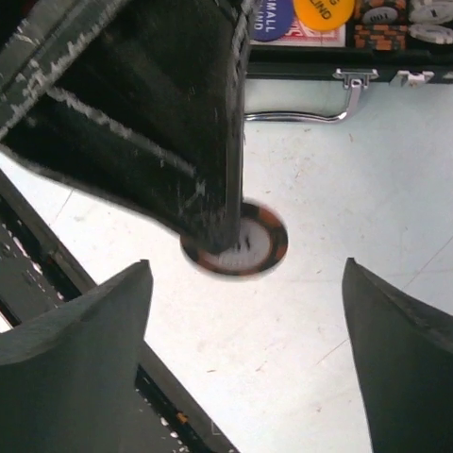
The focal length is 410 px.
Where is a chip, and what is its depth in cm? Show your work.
Location: (383, 38)
Edge pixels: (354, 37), (406, 37)
Size in the image = 406 - 354 = 52 px
Real size ~ 3.9 cm
Distance = focal length * real size / size in the image = 410 * 3.9 / 52 = 30.8 cm
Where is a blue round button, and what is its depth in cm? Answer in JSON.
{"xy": [272, 27], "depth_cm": 32.4}
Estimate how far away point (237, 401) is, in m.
0.33
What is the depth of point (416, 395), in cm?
8.7
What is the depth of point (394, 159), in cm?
34.5
